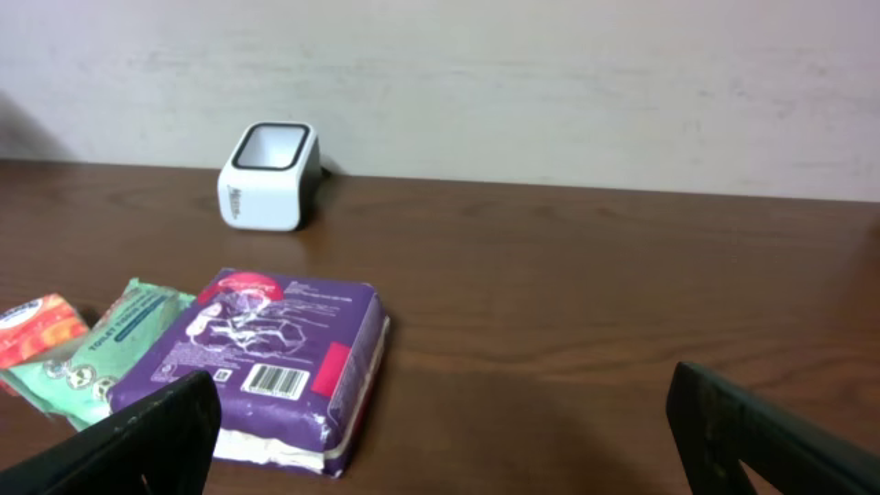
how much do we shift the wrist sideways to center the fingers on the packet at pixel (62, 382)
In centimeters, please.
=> 21.5 cm left, more or less.
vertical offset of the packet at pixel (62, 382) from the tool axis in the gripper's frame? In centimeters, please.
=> The TCP, moving up or down in the gripper's own frame to center on the packet at pixel (62, 382), needs to go 10.6 cm down.
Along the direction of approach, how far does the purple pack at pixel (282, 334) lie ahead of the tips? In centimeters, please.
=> 14.4 cm.
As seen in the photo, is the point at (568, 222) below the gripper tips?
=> No.
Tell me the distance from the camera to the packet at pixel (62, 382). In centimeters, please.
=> It's about 25.4 cm away.
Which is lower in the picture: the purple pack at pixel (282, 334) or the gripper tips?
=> In the picture, the gripper tips appear lower than the purple pack at pixel (282, 334).
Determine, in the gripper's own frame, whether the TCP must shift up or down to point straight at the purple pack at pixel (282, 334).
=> The gripper should go down.
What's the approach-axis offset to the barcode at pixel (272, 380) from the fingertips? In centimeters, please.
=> About 11.1 cm, forward only.
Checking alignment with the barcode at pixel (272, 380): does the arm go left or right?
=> The barcode at pixel (272, 380)? left.
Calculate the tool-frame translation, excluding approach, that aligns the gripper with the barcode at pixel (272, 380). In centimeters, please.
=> Move the gripper 8.7 cm left and 9.1 cm down.
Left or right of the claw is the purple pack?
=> My answer: left.
